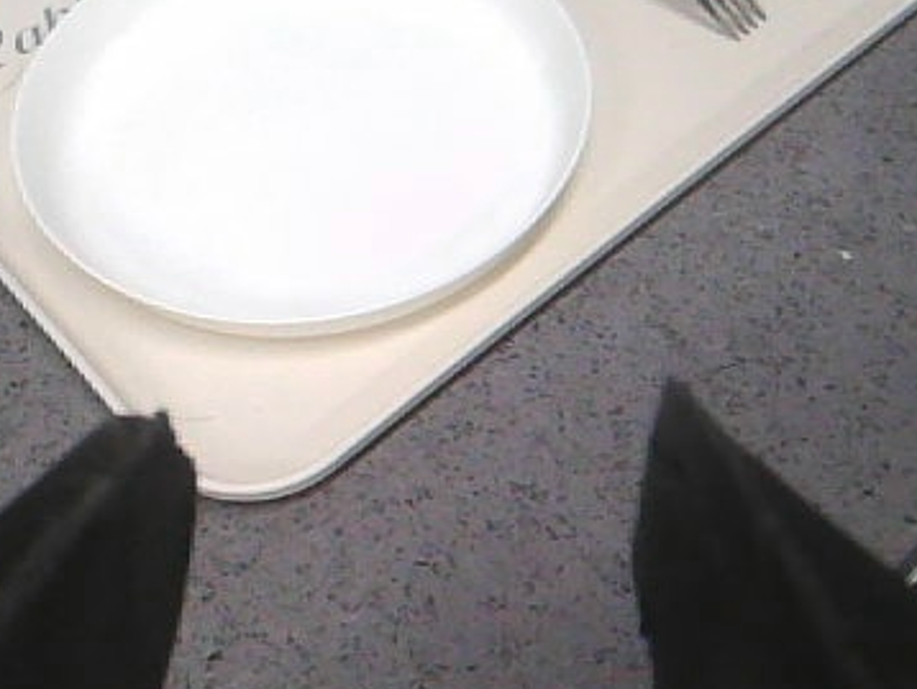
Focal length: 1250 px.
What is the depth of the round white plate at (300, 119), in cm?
39.5
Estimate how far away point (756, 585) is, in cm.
9.3
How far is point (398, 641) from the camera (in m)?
0.31
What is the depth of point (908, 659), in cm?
7.8
